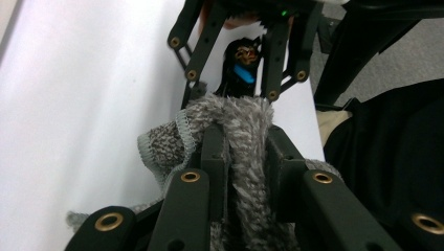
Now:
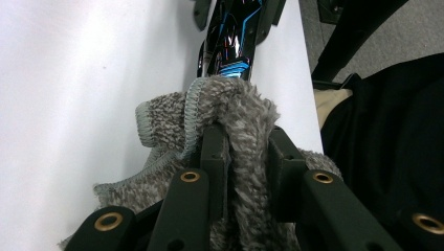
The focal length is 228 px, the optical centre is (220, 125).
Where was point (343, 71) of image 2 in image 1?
[344, 98]
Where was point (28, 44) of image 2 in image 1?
[70, 61]
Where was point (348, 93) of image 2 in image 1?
[348, 115]
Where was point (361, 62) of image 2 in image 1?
[362, 90]
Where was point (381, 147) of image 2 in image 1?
[381, 163]
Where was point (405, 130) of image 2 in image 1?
[403, 147]
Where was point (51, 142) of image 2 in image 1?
[84, 143]
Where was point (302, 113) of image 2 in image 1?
[305, 126]
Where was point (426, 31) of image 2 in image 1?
[423, 63]
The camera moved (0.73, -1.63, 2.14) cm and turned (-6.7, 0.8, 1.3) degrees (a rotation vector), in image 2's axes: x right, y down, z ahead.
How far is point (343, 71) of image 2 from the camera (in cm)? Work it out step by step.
Match in image 1: (344, 98)
Lens distortion: small
With the camera's turn undone = (344, 98) rotated by (6.7, -0.8, -1.3) degrees = (342, 68)
Shift in y = 68 − 71 = -3 px, too small to triangulate
Depth by eye ≈ 104.7 cm
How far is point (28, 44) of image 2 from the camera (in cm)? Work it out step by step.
Match in image 1: (70, 61)
Lens distortion: small
With the camera's turn undone = (70, 61) rotated by (6.7, -0.8, -1.3) degrees = (57, 34)
Shift in x = 57 − 28 = 29 px
Pixels from centre = 57 − 220 = -163 px
Depth = (focal length × move right − pixels from centre × move ahead) ÷ shift = (228 × 0.73 − (-163) × 2.14) ÷ 29 = (166.44 − (-348.82)) ÷ 29 = 515.26 ÷ 29 = 17.8 cm
